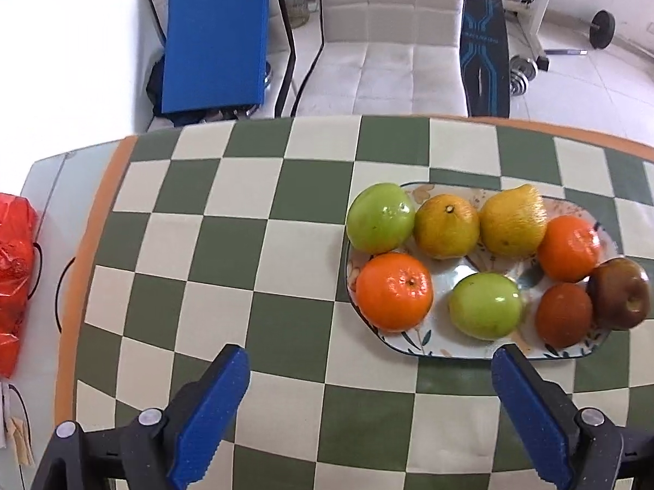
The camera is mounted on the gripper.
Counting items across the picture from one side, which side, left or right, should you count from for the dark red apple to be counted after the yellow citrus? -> left
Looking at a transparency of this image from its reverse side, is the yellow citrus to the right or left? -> left
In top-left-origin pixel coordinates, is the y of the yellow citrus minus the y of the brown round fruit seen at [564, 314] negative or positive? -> negative
